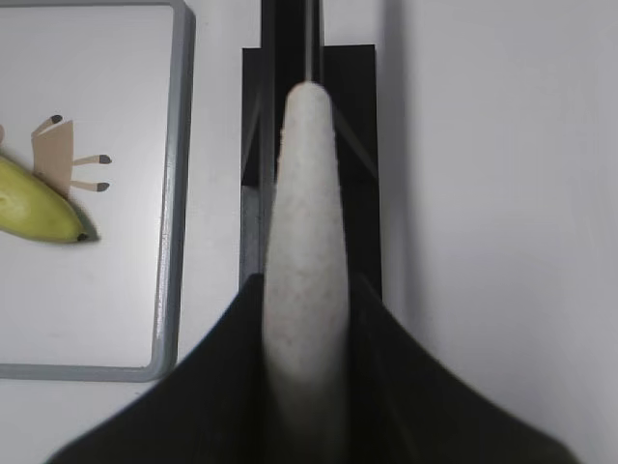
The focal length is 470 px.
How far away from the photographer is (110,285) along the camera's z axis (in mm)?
261

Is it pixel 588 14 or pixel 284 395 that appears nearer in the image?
pixel 284 395

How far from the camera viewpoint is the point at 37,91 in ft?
0.909

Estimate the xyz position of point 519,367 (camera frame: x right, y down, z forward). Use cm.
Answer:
(11.0, 8.1, 25.1)

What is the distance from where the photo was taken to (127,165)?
0.883 feet

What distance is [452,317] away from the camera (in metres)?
0.256

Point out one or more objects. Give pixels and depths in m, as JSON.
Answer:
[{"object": "board", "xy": [179, 193], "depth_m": 0.269}, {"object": "black knife stand", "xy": [351, 82], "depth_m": 0.274}]

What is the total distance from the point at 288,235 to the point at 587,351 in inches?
8.83

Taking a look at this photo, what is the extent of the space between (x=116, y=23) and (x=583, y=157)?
0.910ft

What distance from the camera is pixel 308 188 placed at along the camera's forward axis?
0.340ft

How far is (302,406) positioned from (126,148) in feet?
0.737

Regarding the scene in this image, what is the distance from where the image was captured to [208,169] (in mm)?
274

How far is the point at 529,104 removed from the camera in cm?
27.0

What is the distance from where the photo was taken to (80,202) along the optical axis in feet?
0.877

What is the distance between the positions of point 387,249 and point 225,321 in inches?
7.07

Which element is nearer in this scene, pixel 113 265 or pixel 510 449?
pixel 510 449

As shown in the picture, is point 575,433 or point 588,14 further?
point 588,14

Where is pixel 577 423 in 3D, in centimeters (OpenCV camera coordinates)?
(13.8, 10.8, 24.6)
